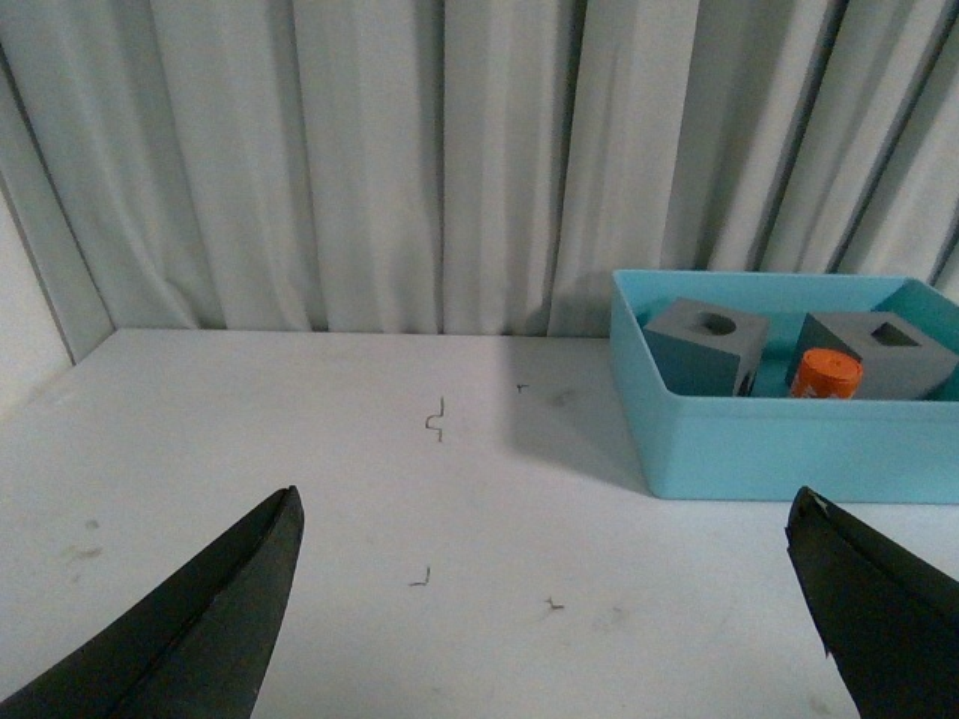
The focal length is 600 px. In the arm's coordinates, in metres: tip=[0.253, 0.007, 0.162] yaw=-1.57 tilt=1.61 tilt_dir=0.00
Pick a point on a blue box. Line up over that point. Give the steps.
Blue box: pixel (700, 448)
Going straight down, the gripper lands: below the image
Error right in the image ~ 0.163 m
Error up in the image ~ 0.282 m
Image right, in the arm's axes = (cos(yaw), sin(yaw)) = (cos(-1.57), sin(-1.57)) = (0.001, -1.000)
Image up, in the arm's axes = (-sin(yaw), cos(yaw)) = (1.000, 0.001)
Move = error right * image right + error up * image up = 0.163 * (0.001, -1.000) + 0.282 * (1.000, 0.001) = (0.282, -0.163) m
Target = tip + move = (0.253, 0.007) + (0.282, -0.163) = (0.535, -0.156) m
Distance to move = sqrt(0.282**2 + (-0.163)**2) = 0.326 m
Lined up to begin with (within 0.02 m)? 0.326 >= 0.02, so no
